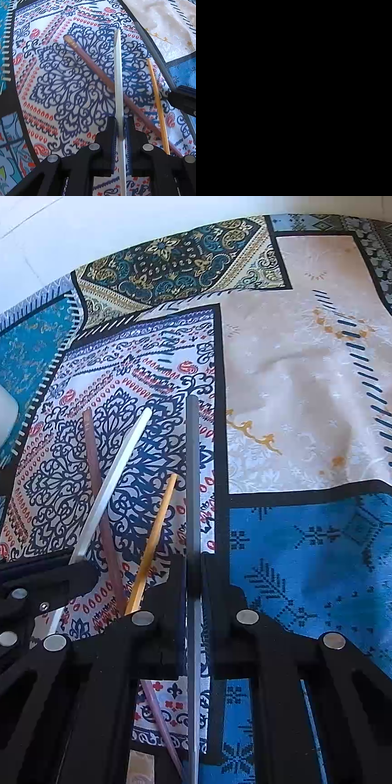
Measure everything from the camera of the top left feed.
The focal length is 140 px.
Where along the depth axis is the brown chopstick seen at column 96, row 68, counting from the camera in cm?

From the look of it, the brown chopstick seen at column 96, row 68 is 13.6 centimetres from the camera.

Where along the depth axis is point column 162, row 166, counting from the camera in cm?

From the look of it, point column 162, row 166 is 5.9 centimetres from the camera.

Where along the depth axis is point column 19, row 5, counting from the camera in cm?

From the look of it, point column 19, row 5 is 16.7 centimetres from the camera.

Where along the depth axis is point column 75, row 119, counting from the camera in cm?

From the look of it, point column 75, row 119 is 12.9 centimetres from the camera.

Where along the depth axis is point column 186, row 4, counting from the camera in cm?

From the look of it, point column 186, row 4 is 17.2 centimetres from the camera.

Where along the depth axis is point column 161, row 57, counting from the camera in cm?

From the look of it, point column 161, row 57 is 14.1 centimetres from the camera.

